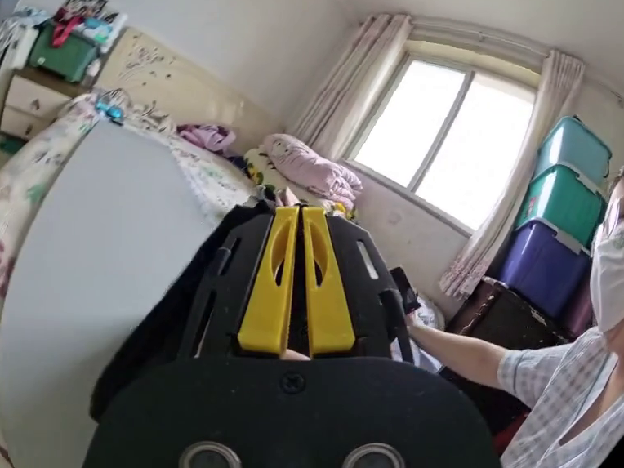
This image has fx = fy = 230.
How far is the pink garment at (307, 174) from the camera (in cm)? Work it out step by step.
True size ~ 26.4 cm
Endpoints: (301, 186), (319, 155)
Apparent size = sqrt((319 - 301)**2 + (186 - 155)**2) = 36 px
Distance from the camera = focal length * true size / apparent size = 230 * 26.4 / 36 = 168.7 cm
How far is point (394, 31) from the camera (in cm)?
208.2
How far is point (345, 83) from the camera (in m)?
2.313
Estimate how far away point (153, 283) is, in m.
0.348
